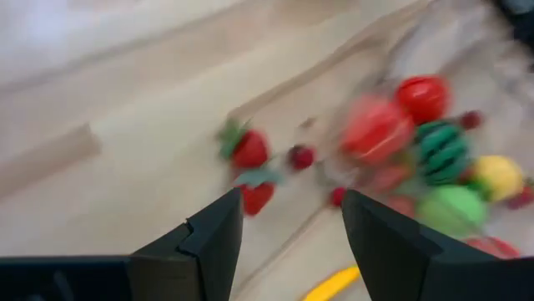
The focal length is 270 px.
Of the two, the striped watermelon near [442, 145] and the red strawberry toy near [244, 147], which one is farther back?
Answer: striped watermelon
